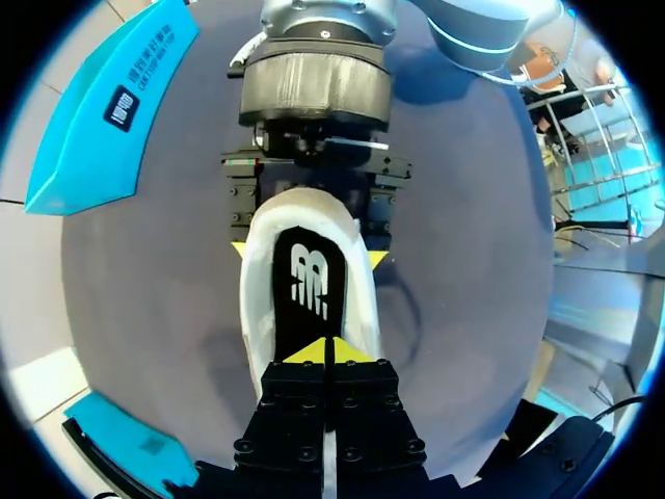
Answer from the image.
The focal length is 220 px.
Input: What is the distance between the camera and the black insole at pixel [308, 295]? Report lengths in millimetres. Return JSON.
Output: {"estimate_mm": 174}
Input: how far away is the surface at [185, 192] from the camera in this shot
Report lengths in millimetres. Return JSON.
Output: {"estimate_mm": 205}
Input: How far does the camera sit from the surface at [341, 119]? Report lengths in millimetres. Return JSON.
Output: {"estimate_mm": 64}
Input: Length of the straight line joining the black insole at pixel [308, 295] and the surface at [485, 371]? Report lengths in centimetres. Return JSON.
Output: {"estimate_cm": 28.0}
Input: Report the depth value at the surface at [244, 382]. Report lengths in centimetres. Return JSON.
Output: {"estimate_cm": 21.1}
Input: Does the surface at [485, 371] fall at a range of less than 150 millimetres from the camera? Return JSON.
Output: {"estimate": false}
